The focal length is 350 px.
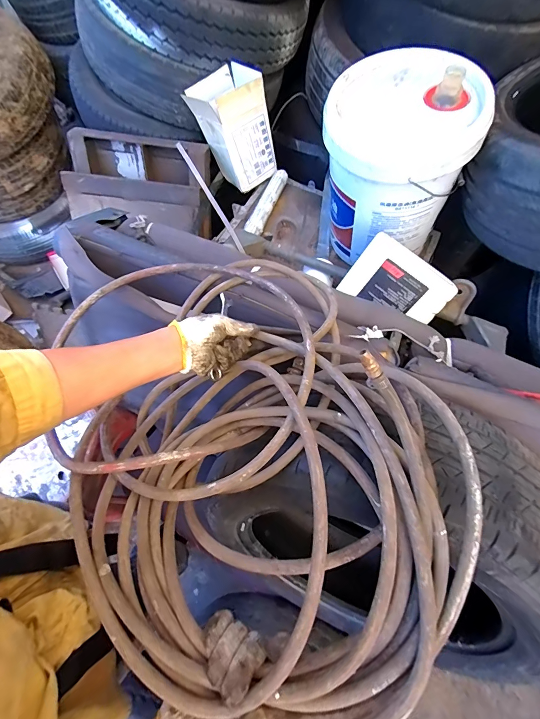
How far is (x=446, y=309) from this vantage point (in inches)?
31.98

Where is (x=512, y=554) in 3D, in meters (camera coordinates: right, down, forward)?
(0.272, 0.219, 0.392)

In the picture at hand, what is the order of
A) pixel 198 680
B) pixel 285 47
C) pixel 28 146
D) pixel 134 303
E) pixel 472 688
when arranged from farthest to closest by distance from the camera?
pixel 28 146 → pixel 472 688 → pixel 285 47 → pixel 134 303 → pixel 198 680

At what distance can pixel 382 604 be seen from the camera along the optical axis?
323 millimetres

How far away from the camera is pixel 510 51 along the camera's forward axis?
0.778 meters

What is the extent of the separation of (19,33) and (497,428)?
6.429ft

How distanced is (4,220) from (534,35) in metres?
2.013

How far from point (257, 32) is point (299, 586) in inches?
53.75

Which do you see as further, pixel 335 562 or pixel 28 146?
pixel 28 146

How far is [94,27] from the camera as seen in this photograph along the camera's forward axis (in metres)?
0.957

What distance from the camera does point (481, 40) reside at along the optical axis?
0.766 metres

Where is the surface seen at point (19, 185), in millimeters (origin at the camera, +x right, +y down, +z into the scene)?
(-1061, -738, 1480)

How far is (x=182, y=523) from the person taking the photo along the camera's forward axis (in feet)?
3.276

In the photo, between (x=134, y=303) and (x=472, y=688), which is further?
(x=472, y=688)

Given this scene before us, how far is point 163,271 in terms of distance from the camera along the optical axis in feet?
2.025

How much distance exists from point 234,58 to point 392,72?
44.5 cm

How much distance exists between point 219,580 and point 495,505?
107.8cm

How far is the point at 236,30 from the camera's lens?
0.857 meters

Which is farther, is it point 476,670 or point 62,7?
point 62,7

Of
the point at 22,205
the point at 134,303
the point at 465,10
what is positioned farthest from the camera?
the point at 22,205

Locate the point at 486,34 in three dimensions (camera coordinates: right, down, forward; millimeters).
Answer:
(469, -704, 756)

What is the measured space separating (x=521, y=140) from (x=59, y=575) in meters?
0.997

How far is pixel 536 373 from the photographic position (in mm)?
664
